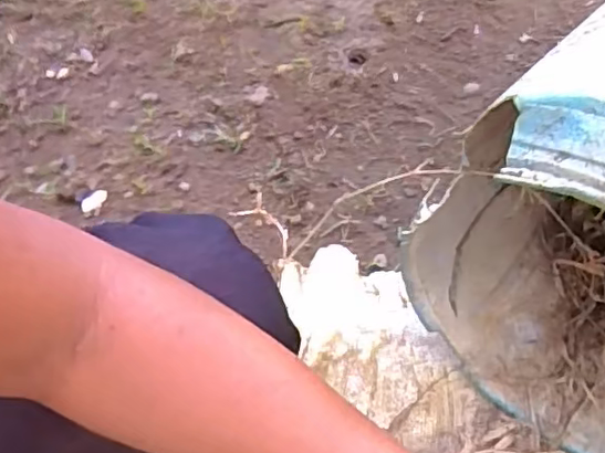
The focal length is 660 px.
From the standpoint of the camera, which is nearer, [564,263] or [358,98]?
[564,263]

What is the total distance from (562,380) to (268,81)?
0.461m

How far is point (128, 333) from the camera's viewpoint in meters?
0.262

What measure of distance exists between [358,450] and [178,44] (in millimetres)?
653

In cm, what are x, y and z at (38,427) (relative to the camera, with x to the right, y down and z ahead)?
(-12.0, 9.4, 32.8)

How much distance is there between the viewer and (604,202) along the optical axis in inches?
12.37

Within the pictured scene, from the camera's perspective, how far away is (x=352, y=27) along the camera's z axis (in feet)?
2.668

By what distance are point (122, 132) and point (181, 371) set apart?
55.9 cm

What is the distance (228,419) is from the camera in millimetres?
269

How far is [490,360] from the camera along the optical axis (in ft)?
1.763

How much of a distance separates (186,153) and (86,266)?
500 millimetres

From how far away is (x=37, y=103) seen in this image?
81.7 centimetres

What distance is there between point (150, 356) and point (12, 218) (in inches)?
2.67

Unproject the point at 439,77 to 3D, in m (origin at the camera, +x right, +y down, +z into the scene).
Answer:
(0.158, -0.168, 0.749)

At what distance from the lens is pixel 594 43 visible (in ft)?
1.371

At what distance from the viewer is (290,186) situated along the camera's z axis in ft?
2.307

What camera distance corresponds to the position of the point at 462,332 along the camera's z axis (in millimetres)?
537

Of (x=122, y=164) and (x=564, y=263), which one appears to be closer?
(x=564, y=263)

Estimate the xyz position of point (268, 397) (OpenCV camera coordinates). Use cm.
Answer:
(-1.3, 6.9, 26.8)

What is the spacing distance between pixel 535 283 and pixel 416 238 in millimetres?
171
